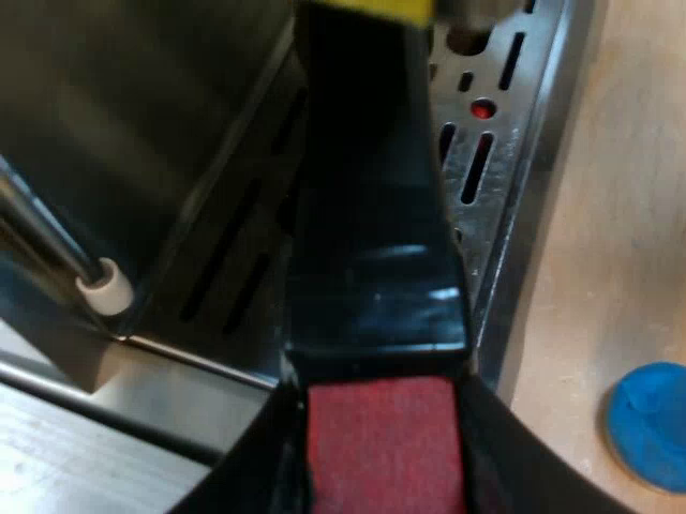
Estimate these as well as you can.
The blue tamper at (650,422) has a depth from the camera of 24.3 centimetres.
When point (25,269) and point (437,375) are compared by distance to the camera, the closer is point (437,375).
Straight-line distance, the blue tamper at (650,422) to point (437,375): 18.9 centimetres.
